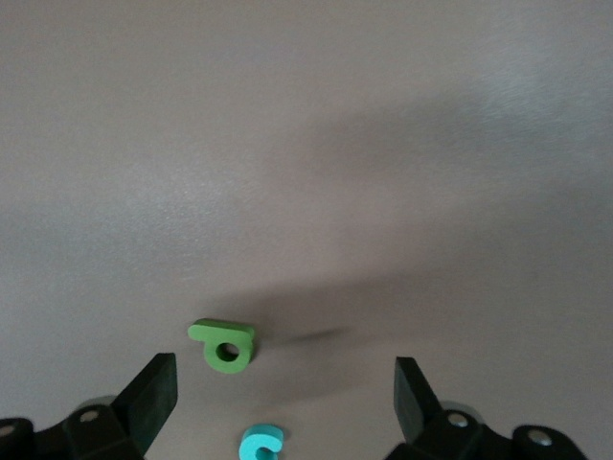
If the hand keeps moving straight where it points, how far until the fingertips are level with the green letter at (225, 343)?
about 3 centimeters
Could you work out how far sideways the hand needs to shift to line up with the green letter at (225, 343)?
left by 3 centimeters
